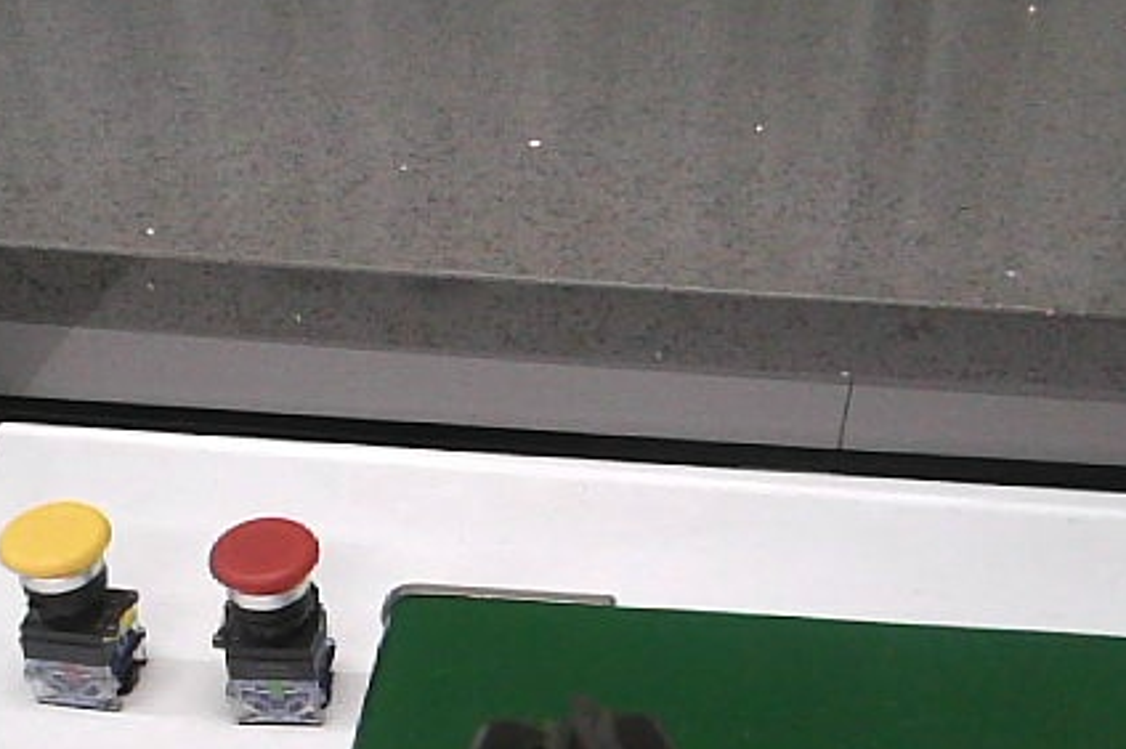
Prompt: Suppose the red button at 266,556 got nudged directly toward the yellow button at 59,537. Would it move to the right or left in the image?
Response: left

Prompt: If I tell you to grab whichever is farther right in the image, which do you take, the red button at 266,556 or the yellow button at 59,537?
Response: the red button

